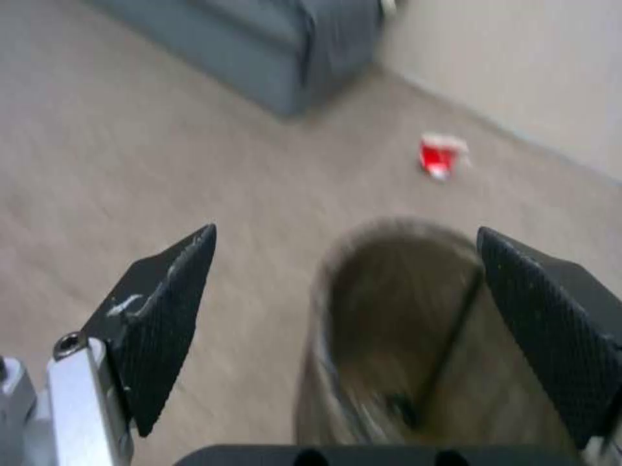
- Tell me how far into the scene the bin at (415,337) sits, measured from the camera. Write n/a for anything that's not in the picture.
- ~41.0 cm
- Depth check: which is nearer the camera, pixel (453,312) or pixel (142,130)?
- pixel (453,312)
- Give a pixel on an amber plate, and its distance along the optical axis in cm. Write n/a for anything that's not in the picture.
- n/a
